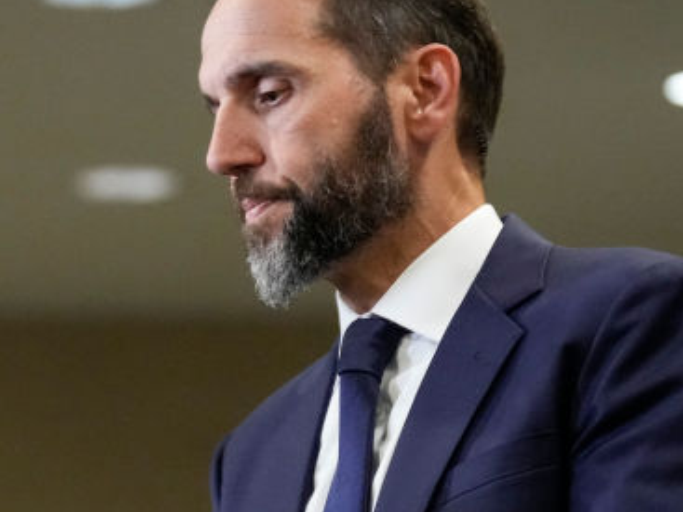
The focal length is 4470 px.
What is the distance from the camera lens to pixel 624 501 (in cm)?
312

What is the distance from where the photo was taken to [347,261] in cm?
373

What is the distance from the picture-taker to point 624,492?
3.13 meters

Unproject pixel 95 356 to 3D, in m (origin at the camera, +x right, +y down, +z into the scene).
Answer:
(-0.75, 0.31, 13.70)

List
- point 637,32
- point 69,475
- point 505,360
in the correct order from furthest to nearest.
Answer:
point 69,475, point 637,32, point 505,360

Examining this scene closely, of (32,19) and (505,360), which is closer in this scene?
(505,360)

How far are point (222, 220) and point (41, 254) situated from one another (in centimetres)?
74

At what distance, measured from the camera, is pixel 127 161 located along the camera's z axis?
12458 mm

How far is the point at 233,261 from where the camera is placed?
520 inches

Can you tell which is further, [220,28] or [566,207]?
[566,207]

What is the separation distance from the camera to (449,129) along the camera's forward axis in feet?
12.9

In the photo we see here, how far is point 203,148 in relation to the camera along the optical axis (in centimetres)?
1237

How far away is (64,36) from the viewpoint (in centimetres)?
1141

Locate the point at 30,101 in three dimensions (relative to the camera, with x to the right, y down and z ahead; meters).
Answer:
(-0.83, -0.41, 11.94)

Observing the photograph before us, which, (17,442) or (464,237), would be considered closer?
(464,237)

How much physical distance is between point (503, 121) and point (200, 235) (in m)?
1.37

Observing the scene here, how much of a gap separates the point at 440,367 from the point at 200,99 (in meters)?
8.16

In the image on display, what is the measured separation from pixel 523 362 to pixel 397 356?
303 millimetres

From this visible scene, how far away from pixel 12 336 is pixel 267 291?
9969mm

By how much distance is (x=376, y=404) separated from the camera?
356cm

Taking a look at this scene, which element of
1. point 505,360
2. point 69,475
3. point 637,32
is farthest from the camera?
point 69,475

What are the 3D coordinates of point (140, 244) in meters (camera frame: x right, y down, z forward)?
(-0.59, -0.03, 13.06)

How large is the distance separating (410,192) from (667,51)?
303 inches
